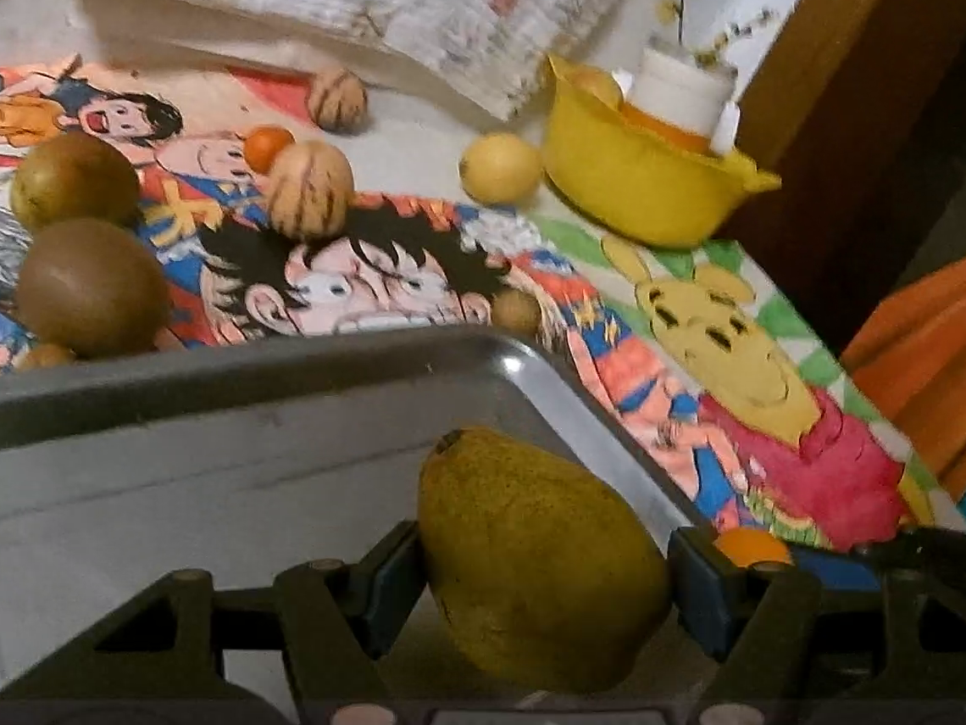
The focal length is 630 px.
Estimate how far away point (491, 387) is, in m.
0.29
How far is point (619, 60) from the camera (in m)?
0.56
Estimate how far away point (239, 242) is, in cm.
29.1
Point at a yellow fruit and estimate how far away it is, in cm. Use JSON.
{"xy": [501, 166], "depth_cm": 42.6}
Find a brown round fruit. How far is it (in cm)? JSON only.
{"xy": [91, 292], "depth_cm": 17.5}
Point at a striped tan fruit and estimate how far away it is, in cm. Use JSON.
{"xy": [308, 186], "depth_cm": 28.8}
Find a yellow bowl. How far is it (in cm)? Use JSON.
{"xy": [647, 189], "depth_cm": 46.6}
